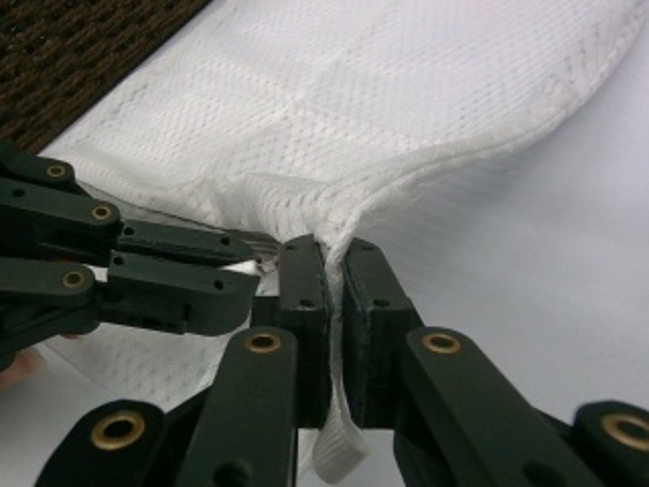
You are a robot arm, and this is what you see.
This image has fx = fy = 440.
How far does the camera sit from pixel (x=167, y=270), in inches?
4
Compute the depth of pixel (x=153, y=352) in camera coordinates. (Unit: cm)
17
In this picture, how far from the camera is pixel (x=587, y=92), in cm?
20
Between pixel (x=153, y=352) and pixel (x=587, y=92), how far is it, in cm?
22
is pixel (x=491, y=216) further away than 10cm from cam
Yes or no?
yes
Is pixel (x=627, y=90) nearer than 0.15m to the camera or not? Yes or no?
no
